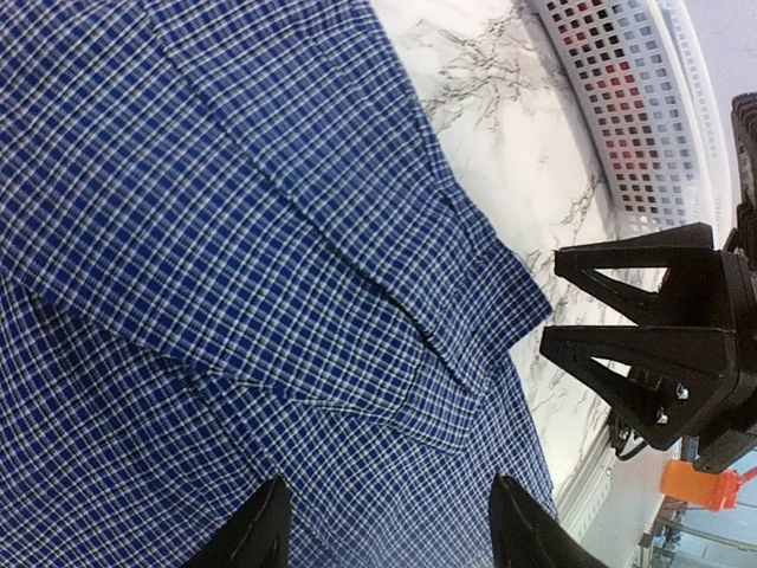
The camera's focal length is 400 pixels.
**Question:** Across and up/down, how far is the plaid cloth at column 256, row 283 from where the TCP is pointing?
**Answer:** left 46 mm; up 34 mm

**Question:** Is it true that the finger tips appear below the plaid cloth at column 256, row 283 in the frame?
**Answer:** yep

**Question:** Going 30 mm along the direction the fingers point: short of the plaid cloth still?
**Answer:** yep

